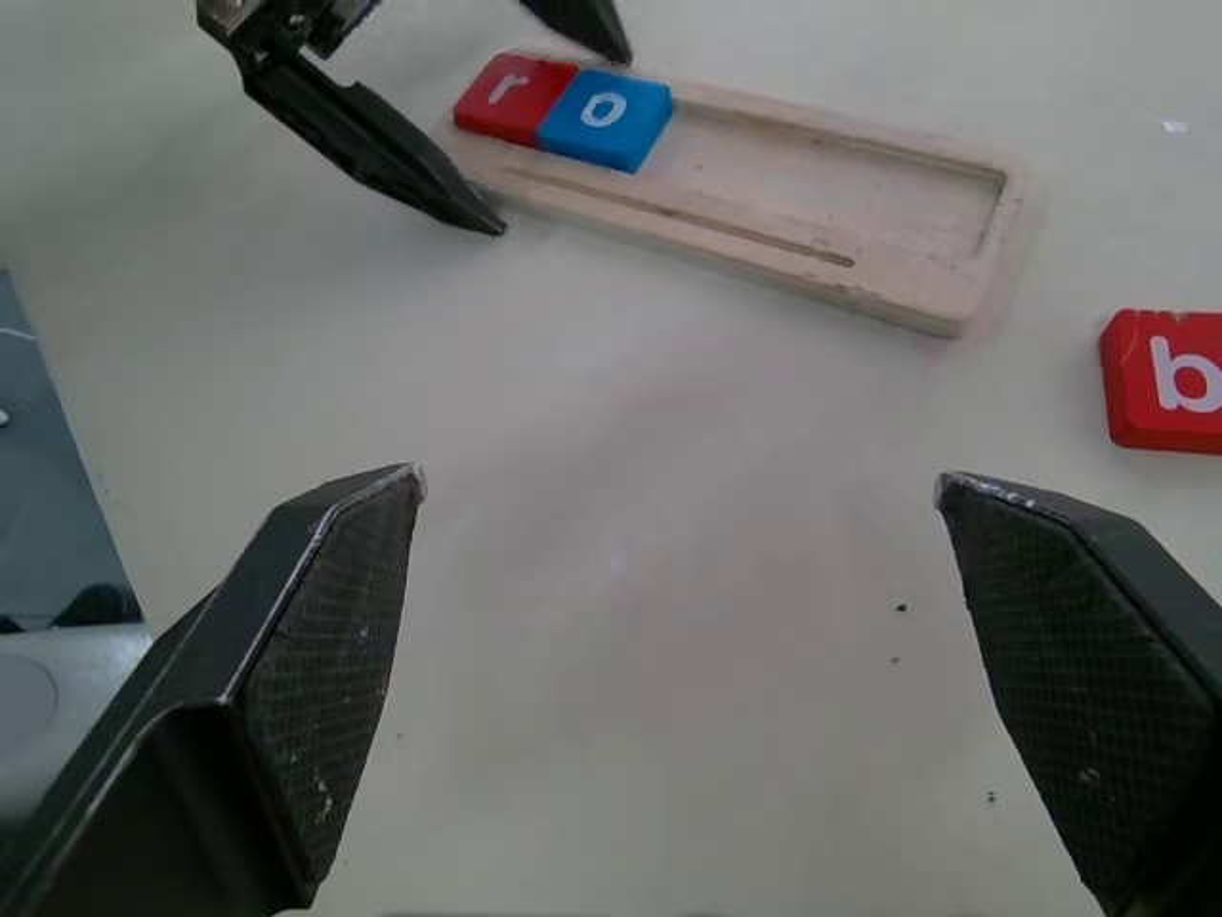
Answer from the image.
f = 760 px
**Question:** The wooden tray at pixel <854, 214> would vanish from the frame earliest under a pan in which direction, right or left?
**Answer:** left

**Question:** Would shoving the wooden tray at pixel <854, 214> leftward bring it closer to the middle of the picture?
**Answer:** yes

